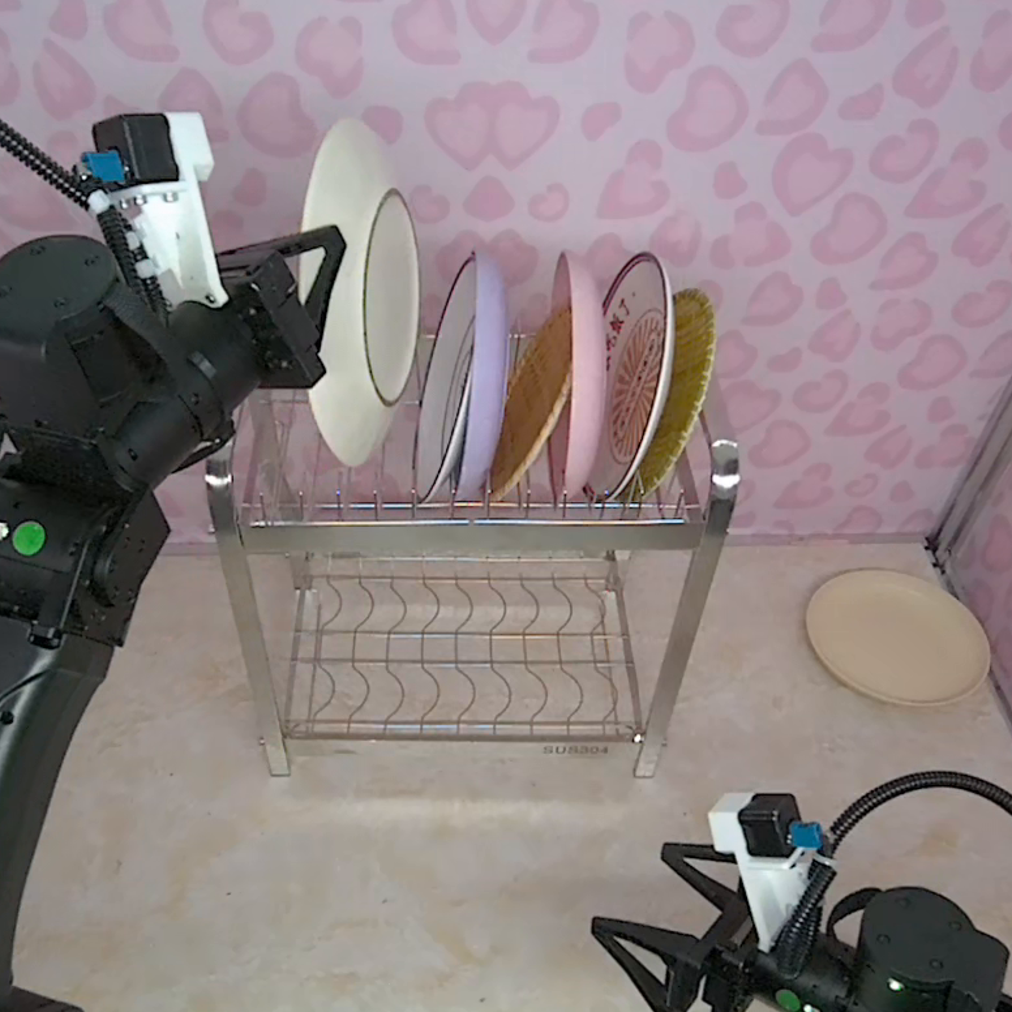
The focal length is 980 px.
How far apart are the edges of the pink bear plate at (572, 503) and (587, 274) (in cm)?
16.8
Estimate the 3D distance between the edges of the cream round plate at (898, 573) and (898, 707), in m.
0.195
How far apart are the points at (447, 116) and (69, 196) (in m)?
0.531
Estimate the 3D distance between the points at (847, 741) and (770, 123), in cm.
61.8
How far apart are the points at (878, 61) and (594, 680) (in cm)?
62.3
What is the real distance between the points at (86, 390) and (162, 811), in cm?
65.2
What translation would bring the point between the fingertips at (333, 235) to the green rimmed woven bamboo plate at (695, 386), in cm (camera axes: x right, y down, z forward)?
25.3, 4.8, 15.8
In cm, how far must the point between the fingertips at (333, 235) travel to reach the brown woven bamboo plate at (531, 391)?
33.1
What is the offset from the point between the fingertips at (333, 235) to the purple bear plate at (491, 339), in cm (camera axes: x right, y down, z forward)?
10.0, 2.1, 13.2
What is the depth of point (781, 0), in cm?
81.8
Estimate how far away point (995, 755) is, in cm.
103.7
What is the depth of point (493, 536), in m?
0.758
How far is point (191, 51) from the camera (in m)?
0.843
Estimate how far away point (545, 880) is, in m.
0.948
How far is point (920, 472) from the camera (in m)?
1.189
